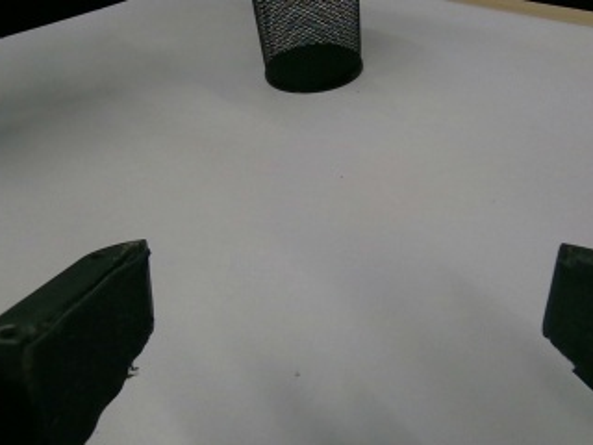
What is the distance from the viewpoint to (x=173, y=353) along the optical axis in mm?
173

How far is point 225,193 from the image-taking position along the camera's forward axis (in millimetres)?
243

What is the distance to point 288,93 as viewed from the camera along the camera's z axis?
0.320 m

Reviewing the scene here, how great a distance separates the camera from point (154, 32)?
0.476 metres

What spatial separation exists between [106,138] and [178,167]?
0.085 m

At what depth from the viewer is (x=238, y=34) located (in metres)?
0.428

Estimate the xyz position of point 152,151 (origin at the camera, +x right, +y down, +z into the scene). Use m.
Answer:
(-0.102, -0.051, 0.289)

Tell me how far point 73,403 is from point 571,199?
0.221 meters

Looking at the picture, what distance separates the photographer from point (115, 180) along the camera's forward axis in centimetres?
27.0

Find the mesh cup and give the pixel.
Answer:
[308, 41]

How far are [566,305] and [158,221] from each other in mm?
207

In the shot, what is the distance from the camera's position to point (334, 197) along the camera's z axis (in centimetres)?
22.5

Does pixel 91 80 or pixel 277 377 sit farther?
pixel 91 80

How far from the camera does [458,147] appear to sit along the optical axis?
240mm

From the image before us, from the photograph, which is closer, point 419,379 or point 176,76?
point 419,379

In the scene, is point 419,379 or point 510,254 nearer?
point 419,379

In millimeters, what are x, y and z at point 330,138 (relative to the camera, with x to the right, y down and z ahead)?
(23, -56, 267)

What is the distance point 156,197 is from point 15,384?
20.3 cm
